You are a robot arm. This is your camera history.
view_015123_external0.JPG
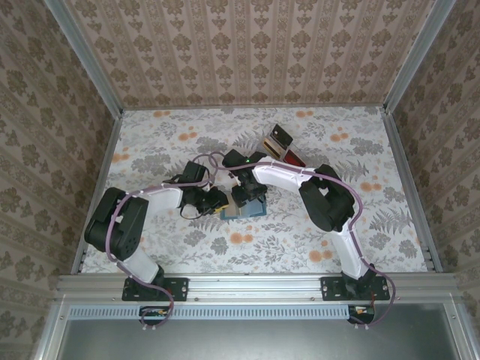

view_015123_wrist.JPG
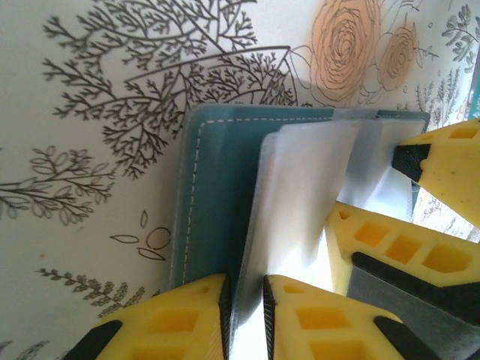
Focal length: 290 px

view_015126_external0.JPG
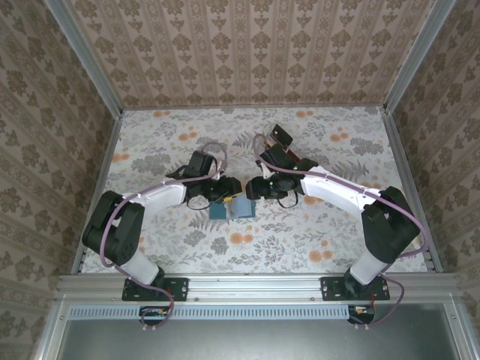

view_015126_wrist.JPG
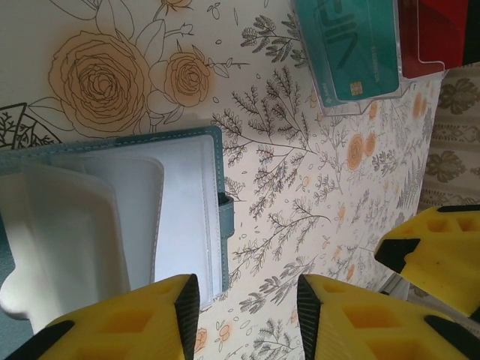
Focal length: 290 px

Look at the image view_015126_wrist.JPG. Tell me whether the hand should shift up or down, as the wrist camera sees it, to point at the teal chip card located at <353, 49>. up
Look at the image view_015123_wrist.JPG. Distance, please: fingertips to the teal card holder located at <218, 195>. about 1.4 inches
